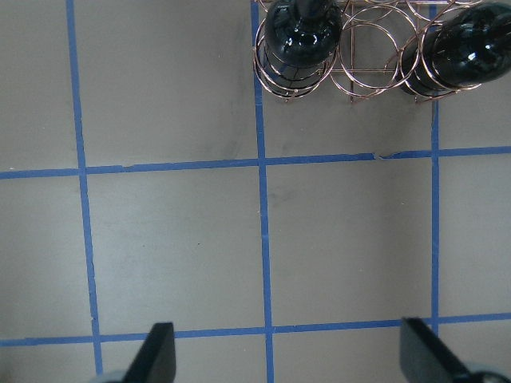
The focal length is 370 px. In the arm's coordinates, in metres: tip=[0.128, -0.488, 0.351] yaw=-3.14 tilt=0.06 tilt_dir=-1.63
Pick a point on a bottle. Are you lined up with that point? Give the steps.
Bottle: at (467, 52)
Spot straight below the gripper: (266, 224)
Offset right in the image ≈ 0.182 m
Offset up in the image ≈ 0.178 m
Image right, in the arm's axes = (cos(yaw), sin(yaw)) = (cos(-3.14), sin(-3.14)) = (-1.000, -0.002)
Image up, in the arm's axes = (-sin(yaw), cos(yaw)) = (0.002, -1.000)
Move = offset right * image right + offset up * image up = 0.182 * (-1.000, -0.002) + 0.178 * (0.002, -1.000) = (-0.182, -0.178) m
Goal = tip + move = (0.128, -0.488) + (-0.182, -0.178) = (-0.054, -0.666) m
Length of the move = sqrt((-0.182)^2 + (-0.178)^2) = 0.255 m
Lined up (within 0.02 m)? 0.255 >= 0.02, so no
